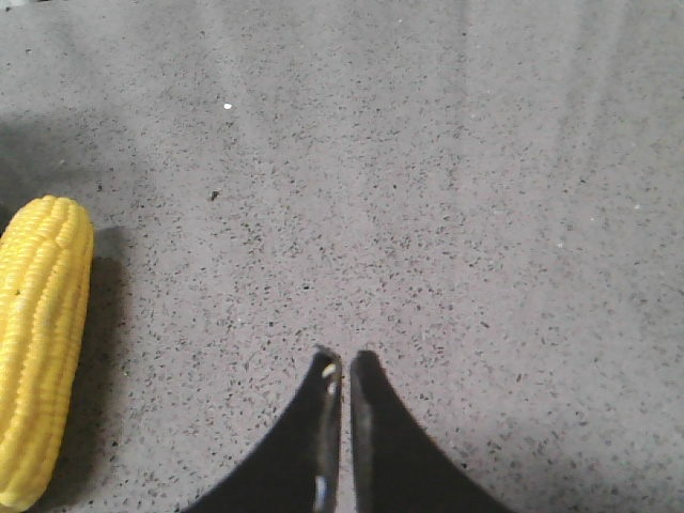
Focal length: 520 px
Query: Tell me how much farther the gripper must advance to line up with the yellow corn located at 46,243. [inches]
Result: Looks like 5.5 in.
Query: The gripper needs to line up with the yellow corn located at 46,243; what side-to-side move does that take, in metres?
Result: 0.142 m to the left, roughly.
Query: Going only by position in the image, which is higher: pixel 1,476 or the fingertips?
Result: In the image, the fingertips appear higher than pixel 1,476.
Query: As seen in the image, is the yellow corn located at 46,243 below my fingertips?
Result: No.
